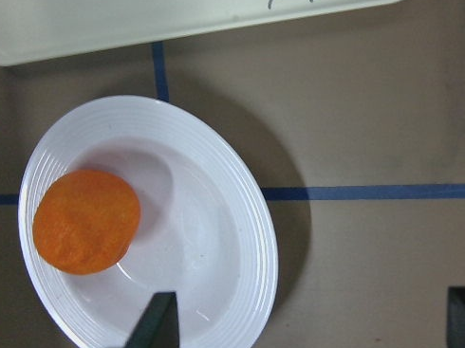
the orange broader than 4 cm
Yes.
